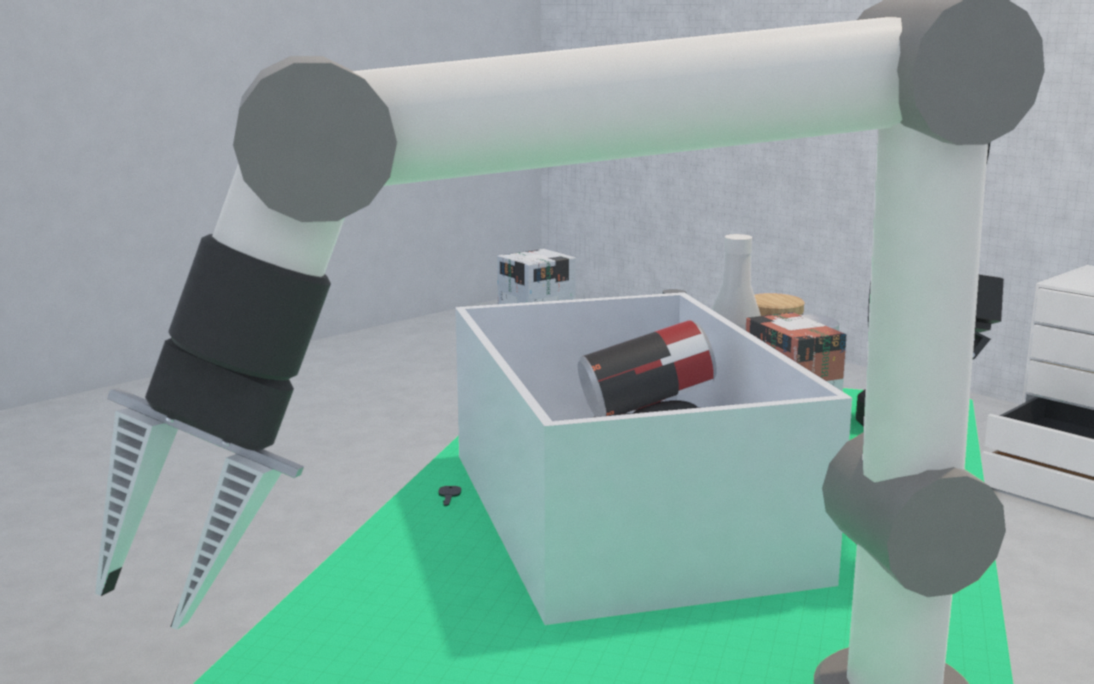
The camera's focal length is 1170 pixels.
(1) Could you tell me the width of the can? Report lengths in m. Digits only.
Solution: 0.064
(2) Please tell me how long the can is. Report lengths in m. Digits only.
Solution: 0.130
(3) Please give distance of the can at (x=647, y=369) from the key at (x=449, y=493). Report lengths in m. Digits only.
Solution: 0.247
